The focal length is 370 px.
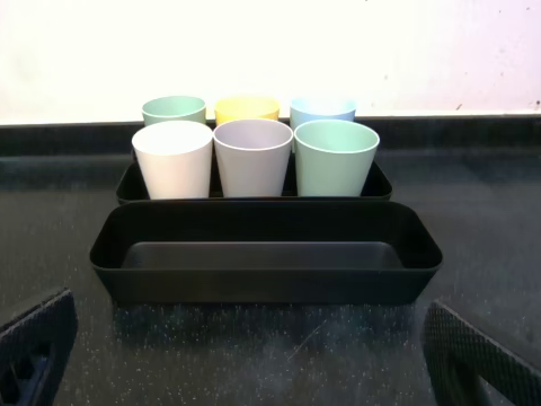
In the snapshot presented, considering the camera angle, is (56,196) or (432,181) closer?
(56,196)

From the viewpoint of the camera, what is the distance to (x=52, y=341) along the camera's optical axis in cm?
8.2

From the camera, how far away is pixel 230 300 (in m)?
0.277

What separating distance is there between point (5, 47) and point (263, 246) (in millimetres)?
400

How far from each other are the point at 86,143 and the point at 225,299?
32.9 cm

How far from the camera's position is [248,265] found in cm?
31.9

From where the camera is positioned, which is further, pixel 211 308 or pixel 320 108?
pixel 320 108

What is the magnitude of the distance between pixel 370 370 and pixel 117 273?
7.18 inches

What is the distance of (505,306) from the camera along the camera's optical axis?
0.296 meters

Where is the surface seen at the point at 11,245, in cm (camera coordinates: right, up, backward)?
(-25.2, -4.1, -32.9)

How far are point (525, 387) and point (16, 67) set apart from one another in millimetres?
547

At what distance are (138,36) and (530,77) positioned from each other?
18.95 inches

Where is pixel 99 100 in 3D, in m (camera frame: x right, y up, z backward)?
(-0.222, 0.133, -0.453)

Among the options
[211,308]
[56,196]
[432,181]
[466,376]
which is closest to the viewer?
[466,376]

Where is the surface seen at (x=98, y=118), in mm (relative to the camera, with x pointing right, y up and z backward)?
(-231, 113, -467)

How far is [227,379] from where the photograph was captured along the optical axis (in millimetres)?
233

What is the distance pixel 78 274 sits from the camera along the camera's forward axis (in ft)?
0.992

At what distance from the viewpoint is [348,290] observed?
27.7cm

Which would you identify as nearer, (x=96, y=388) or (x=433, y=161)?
(x=96, y=388)

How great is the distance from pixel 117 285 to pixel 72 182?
9.07 inches

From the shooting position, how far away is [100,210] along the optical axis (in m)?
0.381

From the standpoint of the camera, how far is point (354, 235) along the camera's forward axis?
34.3cm

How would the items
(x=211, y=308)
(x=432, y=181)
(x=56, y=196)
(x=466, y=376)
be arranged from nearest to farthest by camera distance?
(x=466, y=376), (x=211, y=308), (x=56, y=196), (x=432, y=181)
